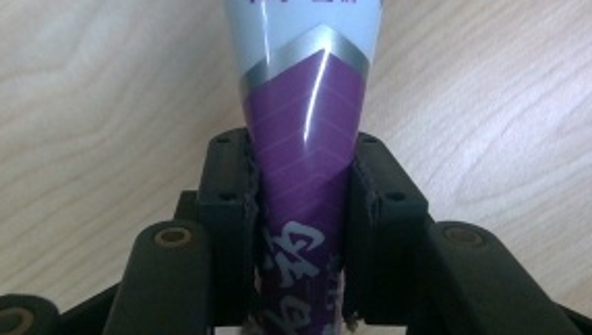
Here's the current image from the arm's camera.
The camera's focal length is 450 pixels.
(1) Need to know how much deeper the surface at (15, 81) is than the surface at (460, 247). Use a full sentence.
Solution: With the surface at (460, 247) set to zero depth, the surface at (15, 81) sits at 2.9 inches.
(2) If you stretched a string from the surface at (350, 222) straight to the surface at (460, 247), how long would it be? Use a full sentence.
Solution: distance from the surface at (350, 222) to the surface at (460, 247) is roughly 0.8 inches
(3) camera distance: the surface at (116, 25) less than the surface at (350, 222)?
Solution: No.
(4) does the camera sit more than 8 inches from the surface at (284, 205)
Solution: No.
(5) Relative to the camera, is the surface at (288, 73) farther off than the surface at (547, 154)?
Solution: No.
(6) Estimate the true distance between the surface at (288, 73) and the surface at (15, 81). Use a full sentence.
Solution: The estimated distance from the surface at (15, 81) to the surface at (288, 73) is 4.8 inches.
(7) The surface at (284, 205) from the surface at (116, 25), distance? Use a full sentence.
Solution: In the real scene, the surface at (284, 205) and the surface at (116, 25) are separated by 4.0 inches, point to point.
